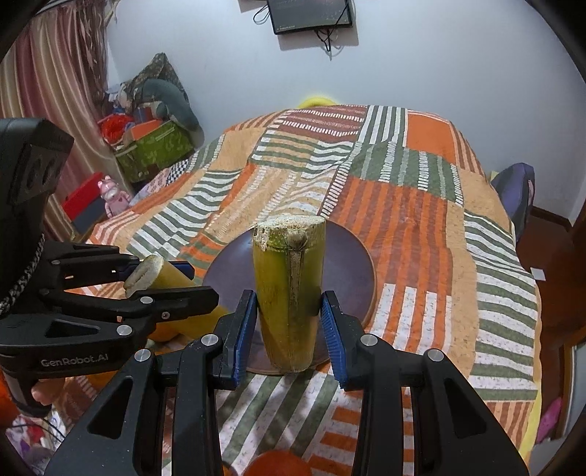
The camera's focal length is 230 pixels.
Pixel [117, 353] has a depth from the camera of 63 mm.
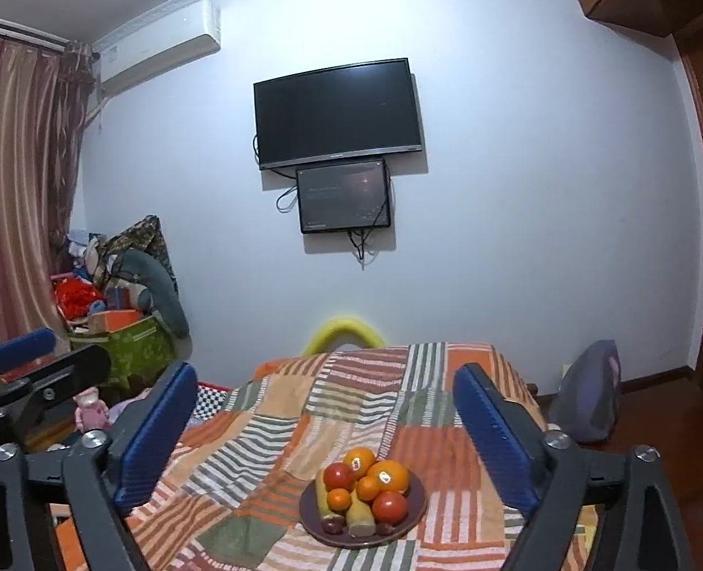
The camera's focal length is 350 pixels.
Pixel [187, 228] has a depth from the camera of 1676 mm.
